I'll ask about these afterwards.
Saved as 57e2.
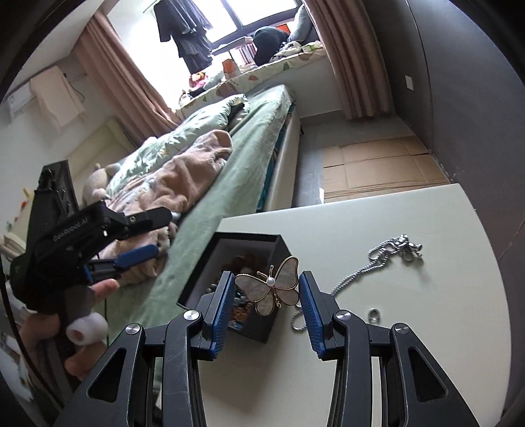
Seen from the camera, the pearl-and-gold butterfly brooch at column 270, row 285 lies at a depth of 12.7 centimetres.
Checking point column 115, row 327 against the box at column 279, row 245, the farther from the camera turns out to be point column 115, row 327.
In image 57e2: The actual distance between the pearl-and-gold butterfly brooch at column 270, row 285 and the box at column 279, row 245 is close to 9.4 centimetres.
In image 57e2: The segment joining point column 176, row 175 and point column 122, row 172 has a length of 100.5 centimetres.
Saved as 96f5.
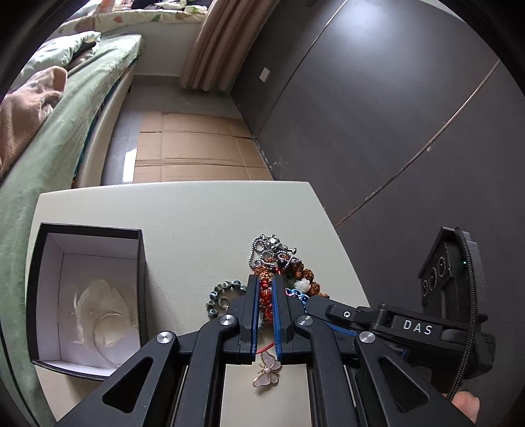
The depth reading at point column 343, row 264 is 28.6 centimetres.
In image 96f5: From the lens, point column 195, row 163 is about 86.3 centimetres away.
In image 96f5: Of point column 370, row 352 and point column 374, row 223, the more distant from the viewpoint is point column 374, row 223.
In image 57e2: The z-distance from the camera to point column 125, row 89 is 128.4 centimetres.
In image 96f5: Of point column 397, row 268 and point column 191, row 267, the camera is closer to point column 191, row 267.
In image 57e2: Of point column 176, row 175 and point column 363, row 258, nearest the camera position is point column 363, row 258.
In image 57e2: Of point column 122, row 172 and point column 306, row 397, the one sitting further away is point column 122, row 172.
